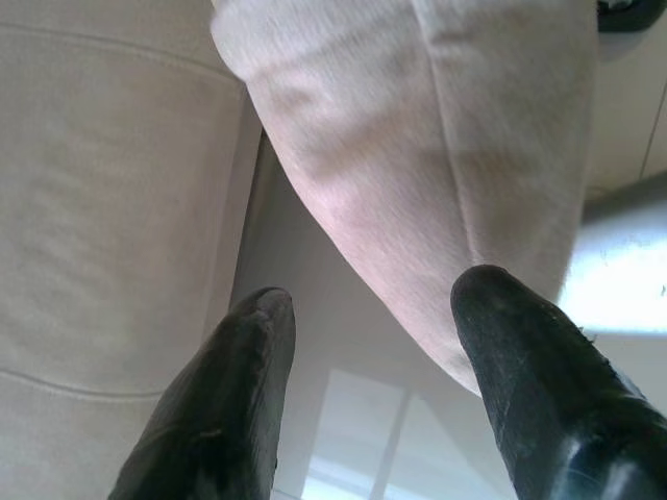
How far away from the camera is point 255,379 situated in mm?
66

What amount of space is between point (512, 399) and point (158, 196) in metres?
0.284

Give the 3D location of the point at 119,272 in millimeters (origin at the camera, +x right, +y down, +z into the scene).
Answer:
(-158, 13, 308)

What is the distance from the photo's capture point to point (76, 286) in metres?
0.309

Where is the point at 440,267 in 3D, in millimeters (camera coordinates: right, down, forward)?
(29, 4, 118)

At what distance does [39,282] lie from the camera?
0.313 m

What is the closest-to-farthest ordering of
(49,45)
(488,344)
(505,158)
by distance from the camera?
(488,344) → (505,158) → (49,45)

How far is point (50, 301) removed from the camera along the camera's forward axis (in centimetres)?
31.4

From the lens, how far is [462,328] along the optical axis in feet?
0.316

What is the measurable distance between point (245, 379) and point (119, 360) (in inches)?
12.22

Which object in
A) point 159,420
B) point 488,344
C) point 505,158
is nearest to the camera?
point 159,420

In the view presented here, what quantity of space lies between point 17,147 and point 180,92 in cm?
12.9

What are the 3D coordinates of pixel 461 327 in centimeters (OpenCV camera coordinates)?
(2.9, 1.7, 9.7)

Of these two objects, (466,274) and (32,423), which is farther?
(32,423)

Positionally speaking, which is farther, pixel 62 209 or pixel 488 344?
pixel 62 209

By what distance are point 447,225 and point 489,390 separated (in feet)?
0.153

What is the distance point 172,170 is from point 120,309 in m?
0.113

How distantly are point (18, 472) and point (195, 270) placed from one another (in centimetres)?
22.3

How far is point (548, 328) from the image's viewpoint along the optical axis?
0.071 metres

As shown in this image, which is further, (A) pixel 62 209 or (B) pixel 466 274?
(A) pixel 62 209

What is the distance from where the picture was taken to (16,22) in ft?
0.963

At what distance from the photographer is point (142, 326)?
32.5 cm

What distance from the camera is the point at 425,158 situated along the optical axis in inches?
4.43
